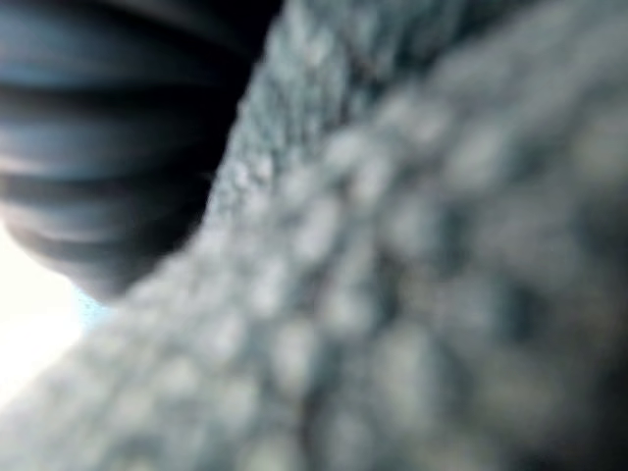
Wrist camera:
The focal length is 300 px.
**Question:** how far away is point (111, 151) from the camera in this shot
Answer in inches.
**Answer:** 2.4 in

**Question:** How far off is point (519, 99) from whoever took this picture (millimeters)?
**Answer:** 25 mm

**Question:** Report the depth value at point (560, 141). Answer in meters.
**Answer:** 0.022 m

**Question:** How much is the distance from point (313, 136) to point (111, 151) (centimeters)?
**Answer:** 4.7 cm

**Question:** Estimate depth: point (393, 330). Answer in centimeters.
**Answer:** 1.4 cm

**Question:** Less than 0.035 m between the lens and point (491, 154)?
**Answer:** Yep

